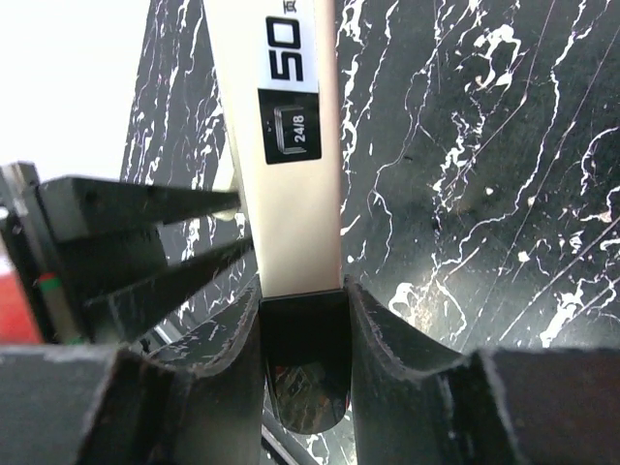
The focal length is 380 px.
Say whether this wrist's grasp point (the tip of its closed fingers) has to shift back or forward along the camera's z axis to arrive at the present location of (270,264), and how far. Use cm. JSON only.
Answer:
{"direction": "back", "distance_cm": 3.8}

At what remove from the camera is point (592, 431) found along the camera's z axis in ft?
0.099

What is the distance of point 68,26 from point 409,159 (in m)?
0.545

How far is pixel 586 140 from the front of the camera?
222 millimetres

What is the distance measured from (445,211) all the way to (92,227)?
22.6 centimetres

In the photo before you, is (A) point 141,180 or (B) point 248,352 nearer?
(B) point 248,352

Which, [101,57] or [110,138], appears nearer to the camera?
[101,57]

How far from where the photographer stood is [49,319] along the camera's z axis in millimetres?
136

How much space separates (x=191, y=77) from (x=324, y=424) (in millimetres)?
483

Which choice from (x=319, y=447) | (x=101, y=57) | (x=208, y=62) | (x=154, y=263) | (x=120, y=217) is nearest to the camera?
(x=120, y=217)

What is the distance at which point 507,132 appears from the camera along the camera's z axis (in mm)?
250

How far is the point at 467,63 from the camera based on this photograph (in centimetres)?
26.6

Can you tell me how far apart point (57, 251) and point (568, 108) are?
0.275 metres

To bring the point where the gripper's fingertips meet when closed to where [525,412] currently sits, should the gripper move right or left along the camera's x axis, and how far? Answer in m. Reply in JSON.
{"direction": "right", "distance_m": 0.019}

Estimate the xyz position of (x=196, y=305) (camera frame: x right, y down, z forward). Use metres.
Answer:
(-0.153, 0.090, 0.492)

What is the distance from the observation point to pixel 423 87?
0.287 metres

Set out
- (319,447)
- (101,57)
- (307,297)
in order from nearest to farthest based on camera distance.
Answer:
(307,297) → (319,447) → (101,57)

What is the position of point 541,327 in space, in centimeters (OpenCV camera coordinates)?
(14.4, 5.8, 23.9)

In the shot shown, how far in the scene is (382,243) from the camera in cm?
31.2

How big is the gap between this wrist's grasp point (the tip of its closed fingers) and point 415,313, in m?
0.171

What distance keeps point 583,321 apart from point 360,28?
0.908 ft

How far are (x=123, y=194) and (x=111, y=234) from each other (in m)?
0.026

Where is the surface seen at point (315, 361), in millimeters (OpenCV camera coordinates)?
(0, 39, 117)

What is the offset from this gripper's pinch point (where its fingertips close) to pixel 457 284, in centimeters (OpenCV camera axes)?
(10.5, 1.5, 12.3)

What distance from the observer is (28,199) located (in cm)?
13.1

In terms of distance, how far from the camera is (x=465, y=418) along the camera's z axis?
3.0 cm

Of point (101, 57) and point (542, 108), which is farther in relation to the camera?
point (101, 57)
